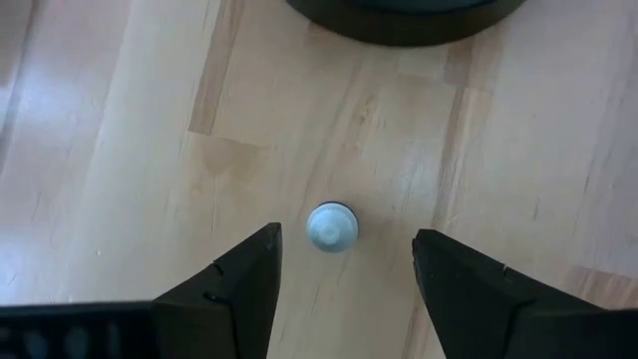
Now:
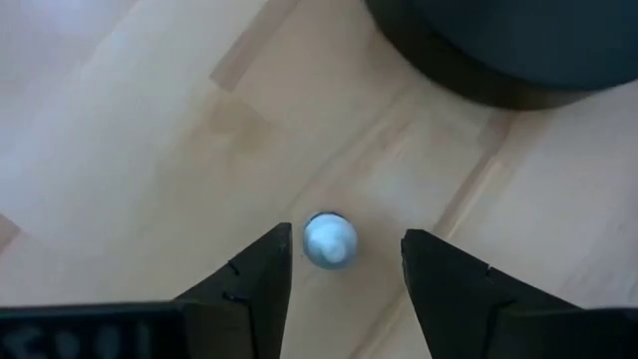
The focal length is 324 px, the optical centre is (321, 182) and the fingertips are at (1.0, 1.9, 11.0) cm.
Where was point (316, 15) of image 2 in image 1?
[256, 34]
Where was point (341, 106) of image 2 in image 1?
[308, 102]
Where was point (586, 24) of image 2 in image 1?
out of view
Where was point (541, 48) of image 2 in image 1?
out of view
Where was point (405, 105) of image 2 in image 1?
[365, 76]
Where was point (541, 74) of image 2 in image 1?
out of view
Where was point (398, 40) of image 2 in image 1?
[333, 24]
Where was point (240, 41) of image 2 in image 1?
[202, 87]
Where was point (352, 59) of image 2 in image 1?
[301, 58]
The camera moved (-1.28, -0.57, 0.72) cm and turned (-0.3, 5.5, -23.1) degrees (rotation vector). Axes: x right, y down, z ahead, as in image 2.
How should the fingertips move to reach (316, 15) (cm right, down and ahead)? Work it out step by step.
Match in image 1: (256, 34)
Lens distortion: small
Without the rotation = (256, 34) rotated by (0.3, -5.5, 23.1) degrees = (289, 10)
Disparity in x = 289 - 316 = -27 px
Pixels from centre = 289 - 321 = -32 px
Depth = (focal length * move right - pixels from centre * move ahead) / disparity = (324 * (-1.28) - (-32) * 0.72) / (-27) = (-414.72 - (-23.04)) / (-27) = -391.68 / (-27) = 14.5 cm
Right of the camera = (x - centre x) * depth / focal length = (316 - 321) * 14.5 / 324 = -0.2 cm
Down from the camera = (y - centre y) * depth / focal length = (15 - 182) * 14.5 / 324 = -7.5 cm
Offset = (right, down, depth) - fingertips = (-0.2, -7.5, 14.5) - (1.0, 1.9, 11.0) = (-1.2, -9.4, 3.5) cm
Would closing now pinch that exact spot? no
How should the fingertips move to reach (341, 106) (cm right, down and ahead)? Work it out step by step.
Match in image 1: (308, 102)
Lens distortion: small
Without the rotation = (308, 102) rotated by (0.3, -5.5, 23.1) degrees = (311, 95)
Disparity in x = 311 - 341 = -30 px
Pixels from centre = 311 - 321 = -10 px
Depth = (focal length * move right - pixels from centre * move ahead) / disparity = (324 * (-1.28) - (-10) * 0.72) / (-30) = (-414.72 - (-7.2)) / (-30) = -407.52 / (-30) = 13.6 cm
Right of the camera = (x - centre x) * depth / focal length = (341 - 321) * 13.6 / 324 = 0.8 cm
Down from the camera = (y - centre y) * depth / focal length = (106 - 182) * 13.6 / 324 = -3.2 cm
Offset = (right, down, depth) - fingertips = (0.8, -3.2, 13.6) - (1.0, 1.9, 11.0) = (-0.2, -5.1, 2.6) cm
Would closing now pinch that exact spot? no
